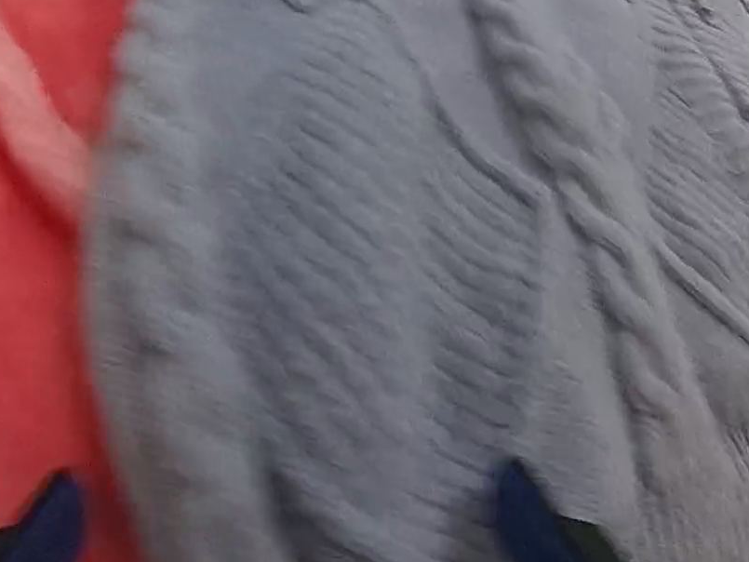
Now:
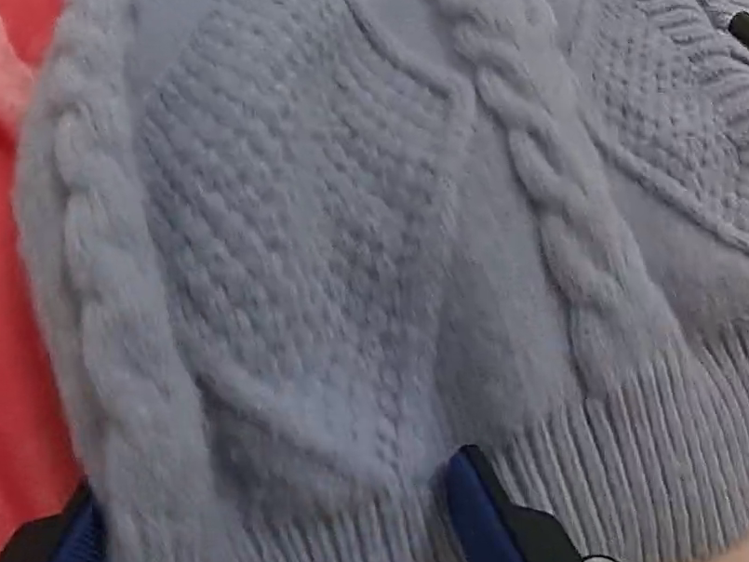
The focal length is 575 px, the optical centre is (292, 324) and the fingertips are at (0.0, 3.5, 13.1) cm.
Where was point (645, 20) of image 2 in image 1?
[684, 110]
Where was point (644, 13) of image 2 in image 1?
[683, 102]
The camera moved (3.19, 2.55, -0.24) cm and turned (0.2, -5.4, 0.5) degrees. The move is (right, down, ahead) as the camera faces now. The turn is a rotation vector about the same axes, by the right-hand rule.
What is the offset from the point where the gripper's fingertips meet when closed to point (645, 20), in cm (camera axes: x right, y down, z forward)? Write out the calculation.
In image 1: (684, 110)
Lens distortion: too large to triangulate
Depth ≈ 13.8 cm
Right of the camera ≈ 11.2 cm
Down from the camera ≈ -9.7 cm
From the fingertips = (right, down, depth) - fingertips = (11.2, -9.7, 13.8) - (0.0, 3.5, 13.1) = (11.2, -13.2, 0.7) cm
Is that point where the fingertips would close? no
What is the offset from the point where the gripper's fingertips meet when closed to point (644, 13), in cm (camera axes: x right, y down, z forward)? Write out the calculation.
In image 1: (683, 102)
Lens distortion: too large to triangulate
Depth ≈ 13.9 cm
Right of the camera ≈ 11.4 cm
Down from the camera ≈ -10.0 cm
From the fingertips = (right, down, depth) - fingertips = (11.4, -10.0, 13.9) - (0.0, 3.5, 13.1) = (11.4, -13.5, 0.8) cm
Is that point where the fingertips would close? no
